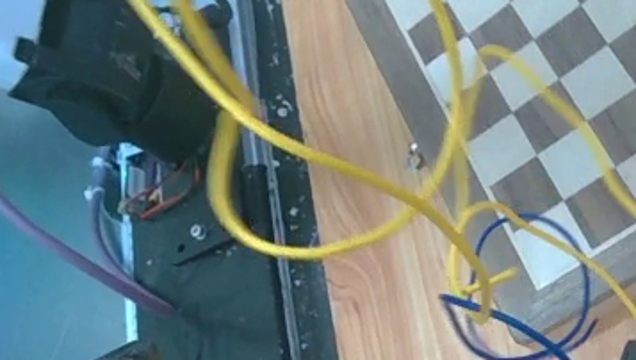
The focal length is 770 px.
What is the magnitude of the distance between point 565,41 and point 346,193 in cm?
16.3

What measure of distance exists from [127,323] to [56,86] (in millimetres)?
180

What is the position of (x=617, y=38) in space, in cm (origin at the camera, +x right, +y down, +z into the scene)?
(15.4, -7.3, 38.6)

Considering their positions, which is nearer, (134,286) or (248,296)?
(248,296)

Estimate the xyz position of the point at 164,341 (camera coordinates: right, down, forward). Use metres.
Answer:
(-0.103, 0.110, 0.526)

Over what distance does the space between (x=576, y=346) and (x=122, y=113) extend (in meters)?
0.304

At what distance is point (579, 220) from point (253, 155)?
25.3 centimetres

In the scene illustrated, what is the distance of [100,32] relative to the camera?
1.548 ft

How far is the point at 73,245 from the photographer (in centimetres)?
62.2

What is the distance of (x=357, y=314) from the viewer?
0.451 meters

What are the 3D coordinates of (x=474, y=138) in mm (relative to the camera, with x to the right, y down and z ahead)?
(86, -23, 416)

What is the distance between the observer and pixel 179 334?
52.2 centimetres

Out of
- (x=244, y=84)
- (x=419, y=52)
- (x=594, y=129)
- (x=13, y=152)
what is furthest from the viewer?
(x=13, y=152)

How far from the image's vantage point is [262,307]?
49.3 cm

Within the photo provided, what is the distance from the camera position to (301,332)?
474 mm

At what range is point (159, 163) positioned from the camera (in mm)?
579

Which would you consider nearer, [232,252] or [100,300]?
[232,252]

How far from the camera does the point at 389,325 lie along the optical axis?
1.429 ft

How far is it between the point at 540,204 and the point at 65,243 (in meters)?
0.400

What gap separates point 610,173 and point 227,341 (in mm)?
266

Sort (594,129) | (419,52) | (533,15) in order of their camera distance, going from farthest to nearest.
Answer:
(419,52) → (533,15) → (594,129)

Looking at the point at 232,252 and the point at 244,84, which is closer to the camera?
the point at 232,252

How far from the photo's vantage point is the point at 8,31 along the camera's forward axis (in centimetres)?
44.4
